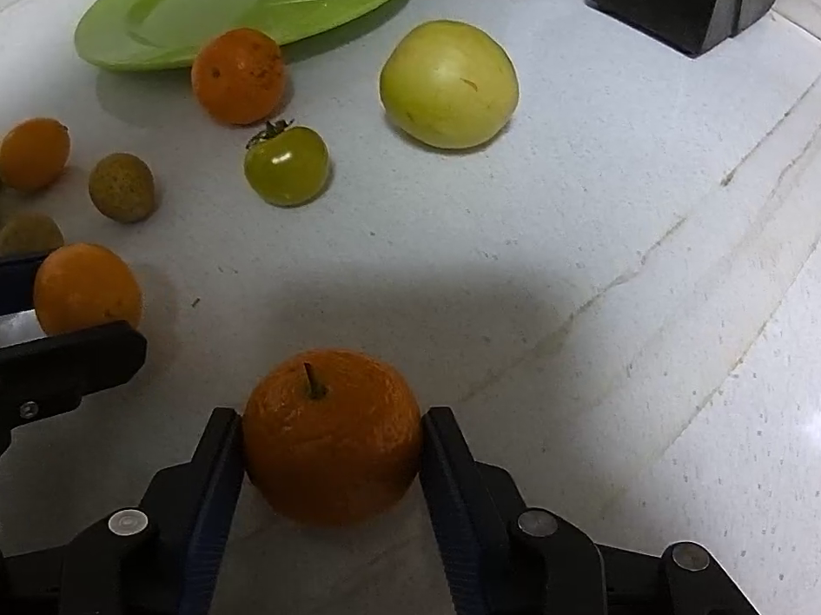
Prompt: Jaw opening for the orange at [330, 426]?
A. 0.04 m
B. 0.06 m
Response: A

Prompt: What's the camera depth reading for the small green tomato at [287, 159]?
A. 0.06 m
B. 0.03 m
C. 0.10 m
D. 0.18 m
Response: D

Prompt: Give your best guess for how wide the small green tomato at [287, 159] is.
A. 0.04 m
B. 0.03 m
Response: B

